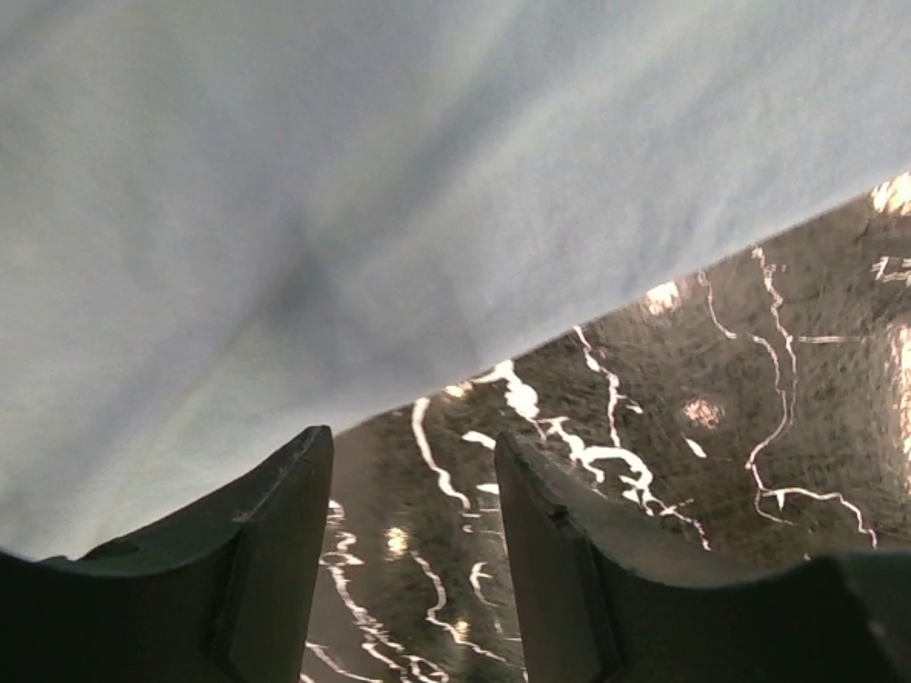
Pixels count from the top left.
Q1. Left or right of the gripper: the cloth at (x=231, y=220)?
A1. Left.

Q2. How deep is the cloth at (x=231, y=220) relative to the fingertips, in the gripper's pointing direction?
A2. 4cm.

